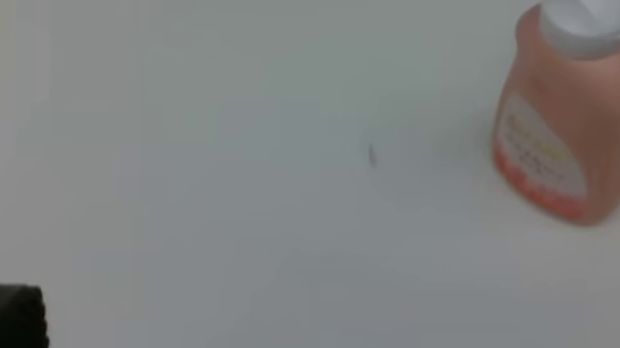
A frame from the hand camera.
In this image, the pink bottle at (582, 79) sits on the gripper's right.
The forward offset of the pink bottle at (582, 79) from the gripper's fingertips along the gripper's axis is 17.7 cm.
